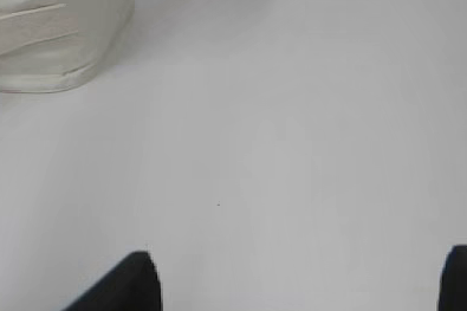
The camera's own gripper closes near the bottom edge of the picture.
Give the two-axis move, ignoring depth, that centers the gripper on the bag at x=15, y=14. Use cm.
Left 18.7 cm, up 0.9 cm.
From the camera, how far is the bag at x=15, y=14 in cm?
39.5 cm.
